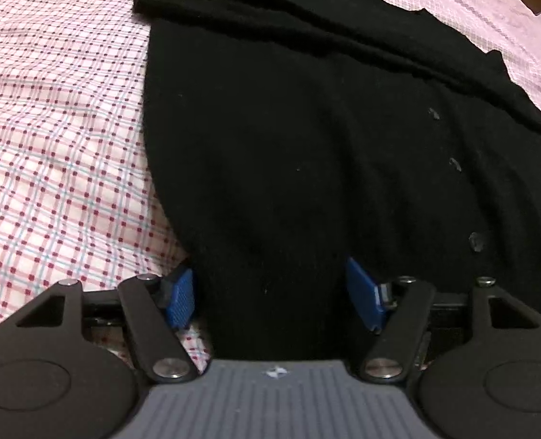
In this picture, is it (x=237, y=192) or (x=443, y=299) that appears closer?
(x=443, y=299)

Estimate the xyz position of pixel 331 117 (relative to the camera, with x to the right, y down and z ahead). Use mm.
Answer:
(35, -58, 198)

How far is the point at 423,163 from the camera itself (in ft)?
0.663

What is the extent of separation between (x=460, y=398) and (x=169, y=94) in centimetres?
17.5

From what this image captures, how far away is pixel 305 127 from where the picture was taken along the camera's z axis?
0.610 feet

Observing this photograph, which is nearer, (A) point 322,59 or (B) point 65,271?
(B) point 65,271

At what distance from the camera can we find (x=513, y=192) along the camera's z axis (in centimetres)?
21.6

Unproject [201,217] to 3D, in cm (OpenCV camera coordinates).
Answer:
(-2.7, -0.1, 14.0)

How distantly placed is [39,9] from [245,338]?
0.258 m

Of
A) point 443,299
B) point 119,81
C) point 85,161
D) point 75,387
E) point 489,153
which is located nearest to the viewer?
point 75,387

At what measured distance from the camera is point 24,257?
0.110 meters

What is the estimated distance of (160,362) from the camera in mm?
66

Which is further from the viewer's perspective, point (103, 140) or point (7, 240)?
point (103, 140)

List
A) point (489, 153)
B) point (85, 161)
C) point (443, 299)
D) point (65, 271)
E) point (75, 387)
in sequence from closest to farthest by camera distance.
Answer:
1. point (75, 387)
2. point (443, 299)
3. point (65, 271)
4. point (85, 161)
5. point (489, 153)

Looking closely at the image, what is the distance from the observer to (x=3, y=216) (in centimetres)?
11.4

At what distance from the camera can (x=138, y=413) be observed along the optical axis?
0.167ft

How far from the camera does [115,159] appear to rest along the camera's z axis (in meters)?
0.147

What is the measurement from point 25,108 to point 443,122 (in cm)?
27.4

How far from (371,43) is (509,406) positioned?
31.1 cm

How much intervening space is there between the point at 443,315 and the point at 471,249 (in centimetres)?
10.7

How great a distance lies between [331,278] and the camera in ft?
0.480

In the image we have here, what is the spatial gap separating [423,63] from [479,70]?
113mm

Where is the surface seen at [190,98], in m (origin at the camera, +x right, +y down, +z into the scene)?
(-0.041, -0.061, 0.172)
